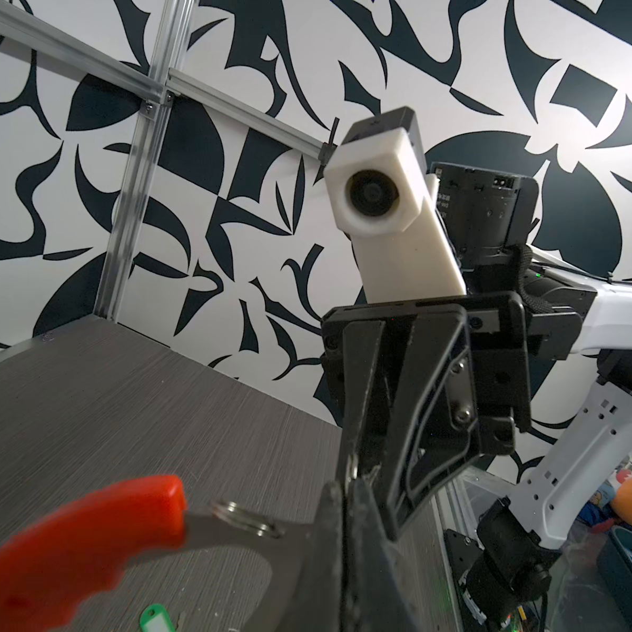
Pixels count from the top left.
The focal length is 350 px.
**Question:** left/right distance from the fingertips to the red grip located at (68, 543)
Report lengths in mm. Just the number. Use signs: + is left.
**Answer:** 64

